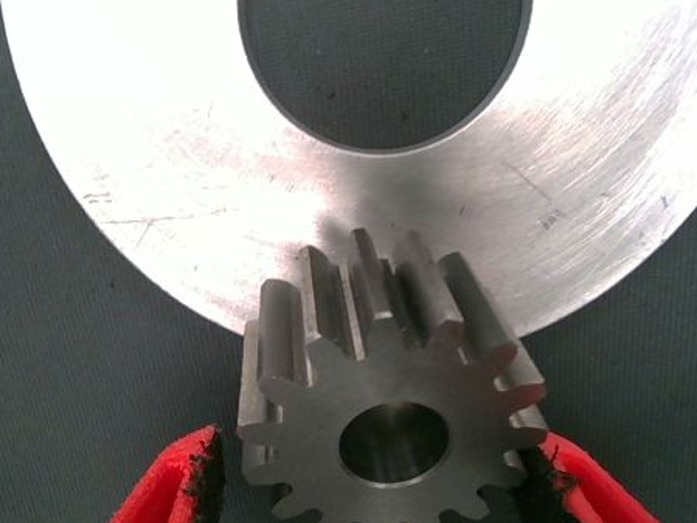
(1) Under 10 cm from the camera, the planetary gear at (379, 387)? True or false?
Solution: true
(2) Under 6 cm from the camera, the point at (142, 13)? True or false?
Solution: false
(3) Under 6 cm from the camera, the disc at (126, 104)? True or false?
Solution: false
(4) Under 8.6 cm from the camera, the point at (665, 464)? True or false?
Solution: false
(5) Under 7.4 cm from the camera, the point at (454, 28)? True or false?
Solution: false
